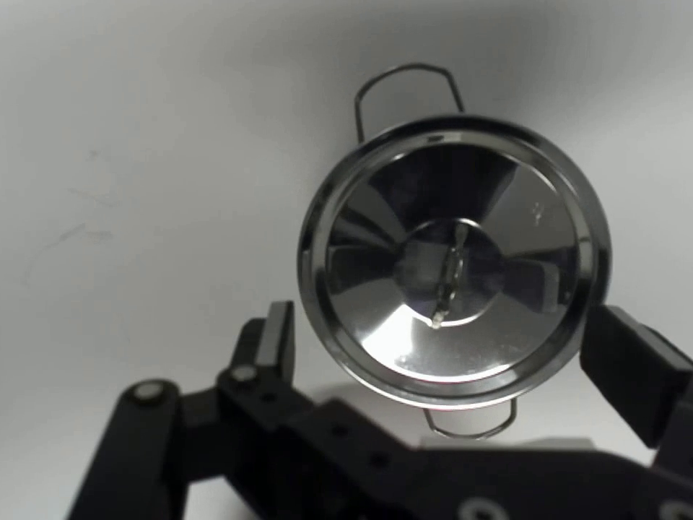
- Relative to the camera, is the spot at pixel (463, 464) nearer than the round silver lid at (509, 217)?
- Yep
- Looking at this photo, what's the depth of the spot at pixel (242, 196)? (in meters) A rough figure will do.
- 0.25m
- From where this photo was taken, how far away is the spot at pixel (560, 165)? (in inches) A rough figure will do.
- 6in
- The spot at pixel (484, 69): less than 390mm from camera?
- Yep
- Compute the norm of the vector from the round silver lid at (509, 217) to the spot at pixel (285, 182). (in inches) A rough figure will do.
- 4in
